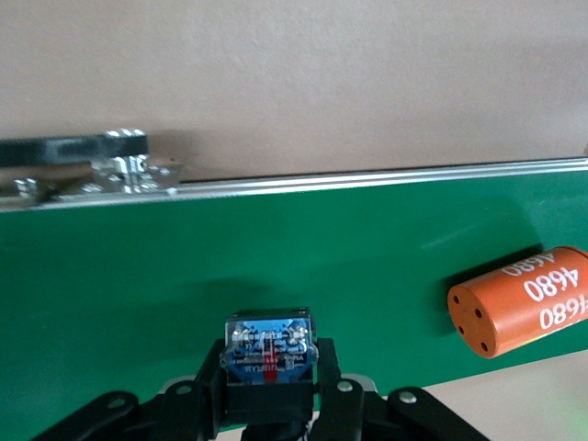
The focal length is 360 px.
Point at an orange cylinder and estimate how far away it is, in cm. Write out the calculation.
Position in the image: (529, 299)
Opposite edges: (511, 265), (539, 338)
Size in the image = √((539 - 511)² + (338 - 265)²) = 78 px
Real size ≈ 4.3 cm
Distance from the camera = focal length · real size / size in the image = 360 · 4.3 / 78 = 19.8 cm
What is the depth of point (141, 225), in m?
0.162
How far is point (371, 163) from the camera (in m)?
0.259
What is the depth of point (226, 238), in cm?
17.5
